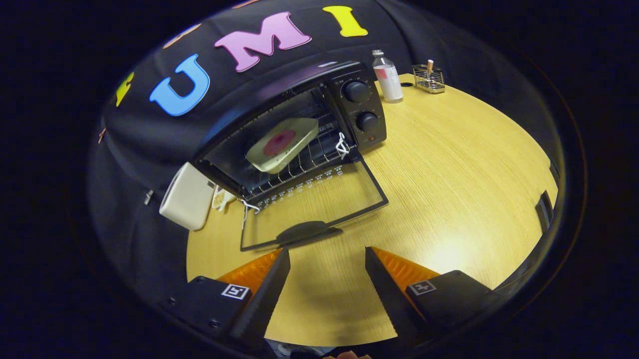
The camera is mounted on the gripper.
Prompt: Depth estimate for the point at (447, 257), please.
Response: approx. 14.3 cm

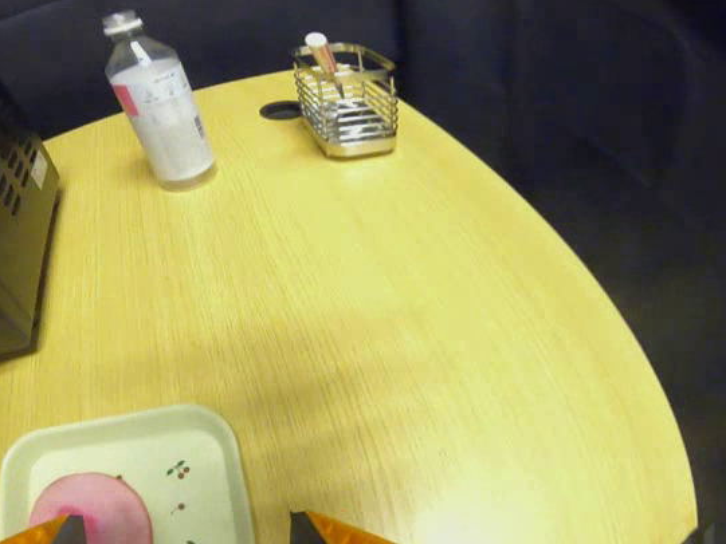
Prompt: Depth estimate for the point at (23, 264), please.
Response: approx. 24.3 cm

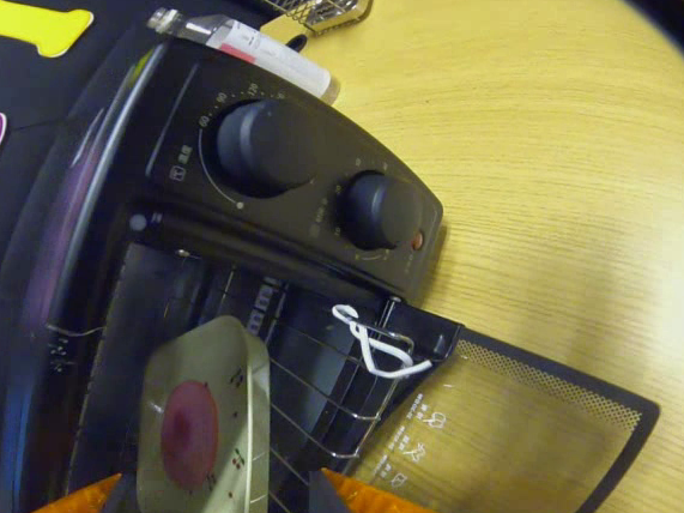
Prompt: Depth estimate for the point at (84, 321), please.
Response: approx. 8.7 cm

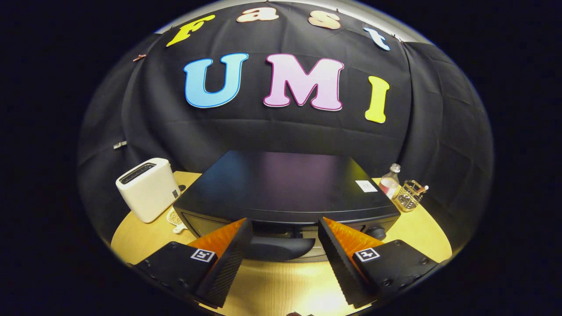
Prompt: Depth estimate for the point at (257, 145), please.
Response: approx. 63.9 cm

